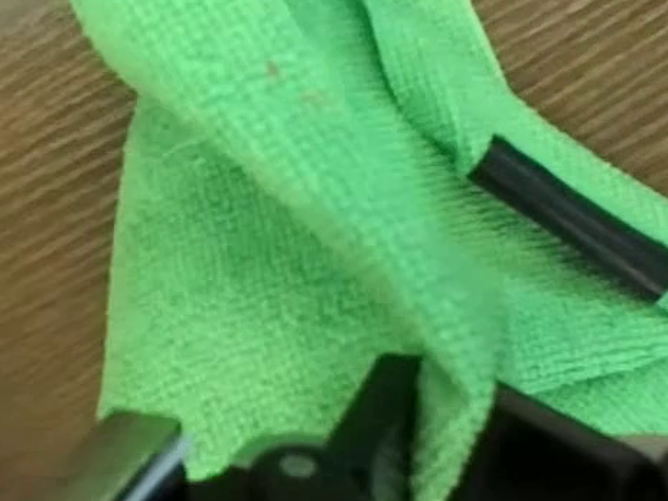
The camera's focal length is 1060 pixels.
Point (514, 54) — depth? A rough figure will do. That's 0.24 m.
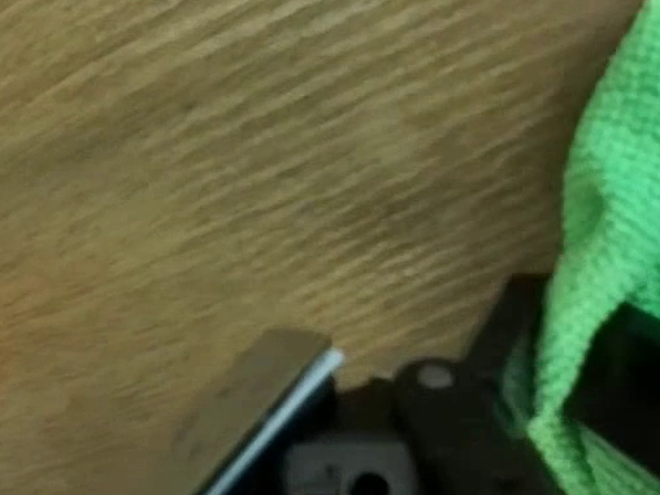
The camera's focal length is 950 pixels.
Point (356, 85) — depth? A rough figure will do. That's 0.16 m.
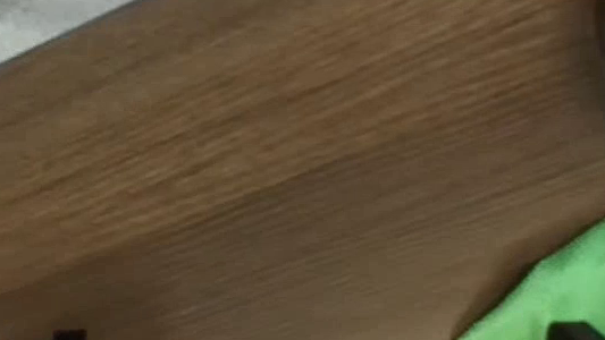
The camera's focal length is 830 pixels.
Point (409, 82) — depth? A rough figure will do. That's 0.41 m.
